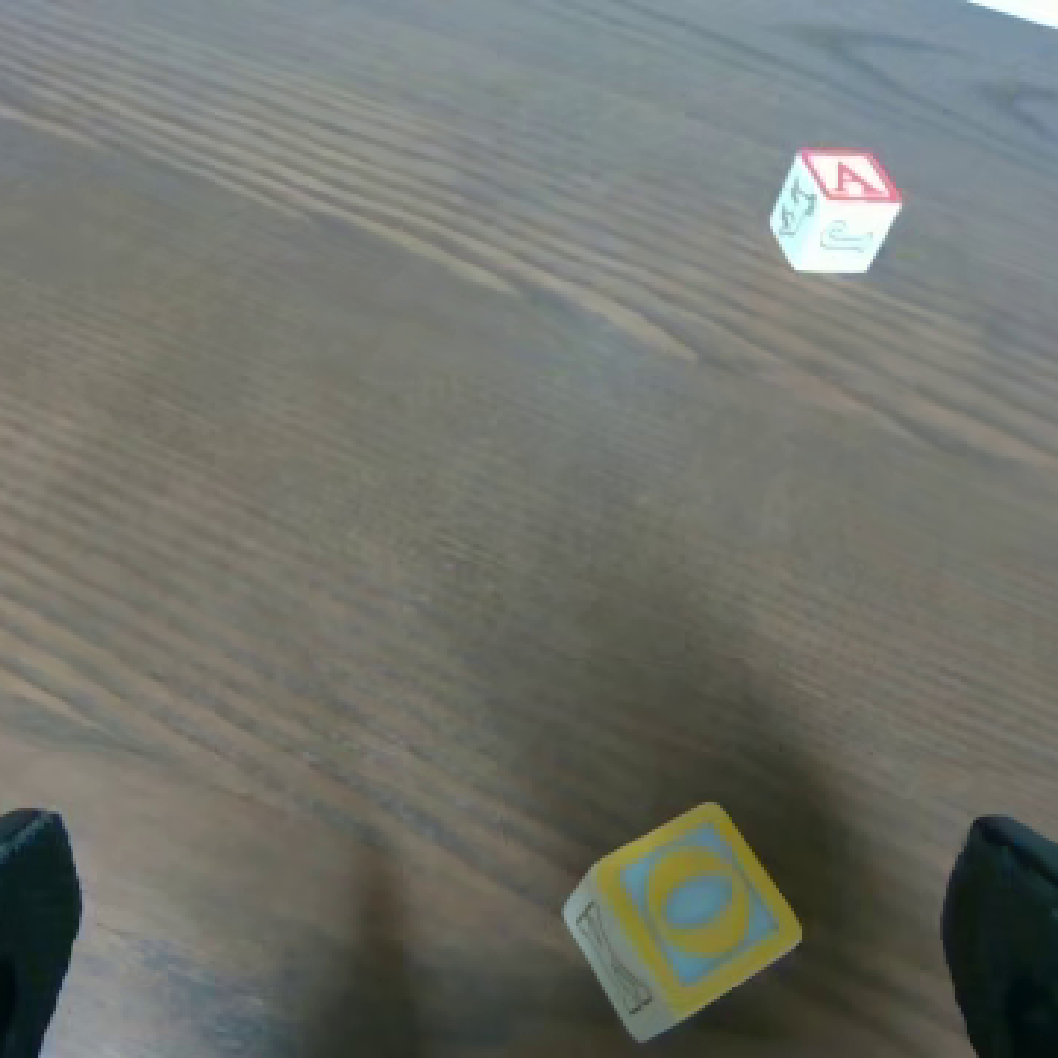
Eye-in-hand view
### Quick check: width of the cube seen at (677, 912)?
About 3.9 centimetres

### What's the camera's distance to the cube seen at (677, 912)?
About 17.0 centimetres

